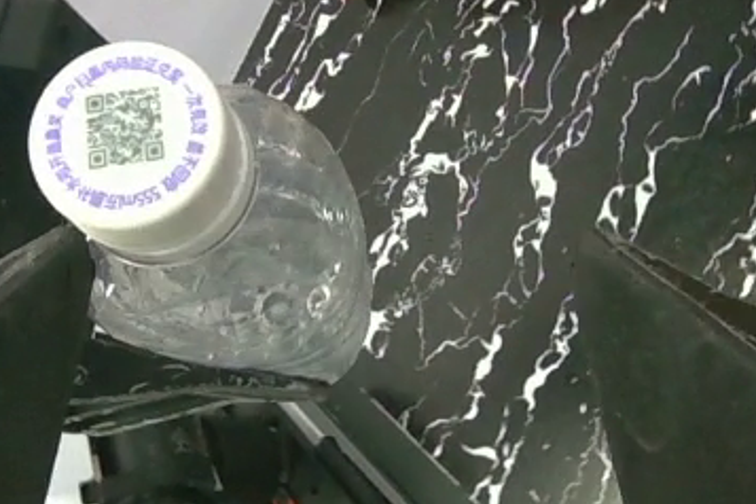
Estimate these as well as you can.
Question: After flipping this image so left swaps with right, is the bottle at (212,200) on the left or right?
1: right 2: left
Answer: 1

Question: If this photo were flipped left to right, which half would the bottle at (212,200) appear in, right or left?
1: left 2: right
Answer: 2

